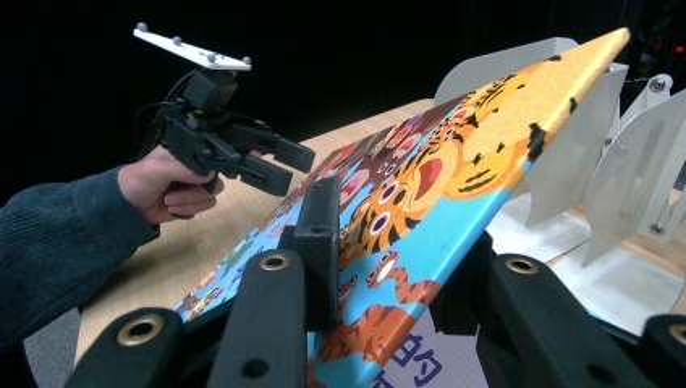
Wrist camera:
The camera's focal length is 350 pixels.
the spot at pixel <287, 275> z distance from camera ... 6.9 cm
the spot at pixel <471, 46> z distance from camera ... 133.5 cm
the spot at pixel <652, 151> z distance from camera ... 24.2 cm
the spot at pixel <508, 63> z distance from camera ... 30.9 cm
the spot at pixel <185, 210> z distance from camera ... 34.4 cm
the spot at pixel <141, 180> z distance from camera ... 31.4 cm
